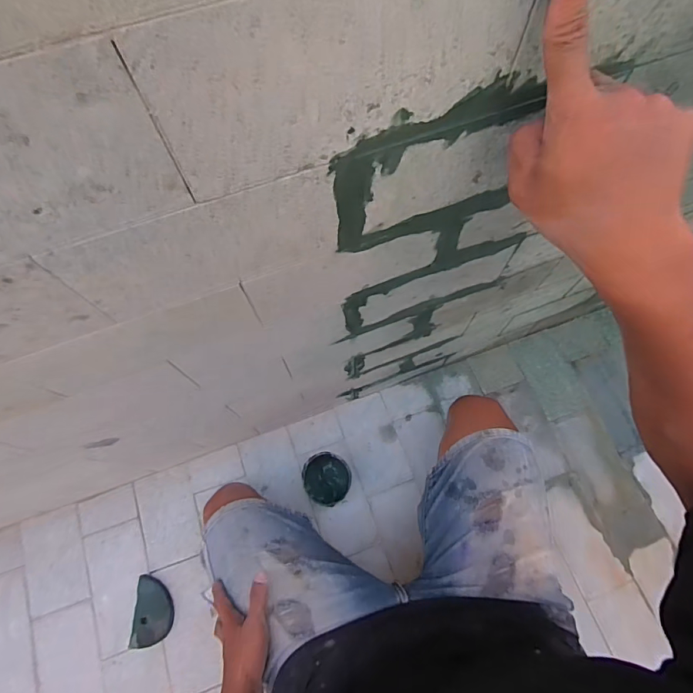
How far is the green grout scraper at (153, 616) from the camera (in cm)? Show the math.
Opposite edges: (152, 575), (141, 649)
Actual size ≈ 12.8 cm
Size in pixels = √((152 - 141)² + (649 - 575)²) = 75 px
Focal length ≈ 430 px
Depth = focal length · actual size / size in pixels = 430 · 12.8 / 75 = 73.4 cm
